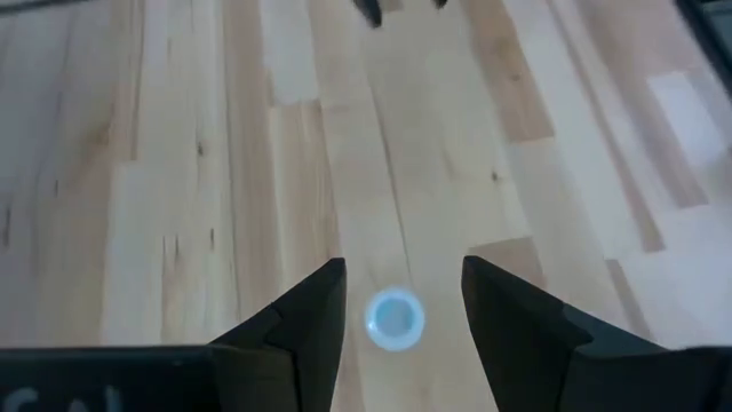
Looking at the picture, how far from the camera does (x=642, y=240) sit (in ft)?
0.83

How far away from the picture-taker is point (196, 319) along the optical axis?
0.835ft

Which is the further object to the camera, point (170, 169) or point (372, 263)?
point (170, 169)

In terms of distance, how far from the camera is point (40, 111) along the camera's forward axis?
321 millimetres

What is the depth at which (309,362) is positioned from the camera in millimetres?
67

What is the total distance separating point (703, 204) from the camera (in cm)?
26.0

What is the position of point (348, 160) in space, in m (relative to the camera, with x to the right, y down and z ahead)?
(-0.017, -0.038, 0.289)

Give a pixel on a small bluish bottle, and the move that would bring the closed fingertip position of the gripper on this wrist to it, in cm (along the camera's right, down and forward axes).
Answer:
(396,318), offset (0.4, 3.7, 8.0)

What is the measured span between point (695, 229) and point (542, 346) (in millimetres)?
273

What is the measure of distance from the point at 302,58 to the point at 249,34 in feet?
0.19

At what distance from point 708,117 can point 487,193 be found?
184 mm

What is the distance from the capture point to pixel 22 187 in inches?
11.68

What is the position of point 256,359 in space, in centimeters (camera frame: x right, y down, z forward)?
(-1.4, 1.8, 4.5)

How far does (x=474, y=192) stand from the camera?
0.898 feet

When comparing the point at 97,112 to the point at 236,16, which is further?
the point at 236,16

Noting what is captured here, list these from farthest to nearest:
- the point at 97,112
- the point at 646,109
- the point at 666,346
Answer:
the point at 97,112, the point at 646,109, the point at 666,346

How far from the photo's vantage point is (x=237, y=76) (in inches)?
12.69

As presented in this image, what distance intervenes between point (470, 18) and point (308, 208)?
223 mm
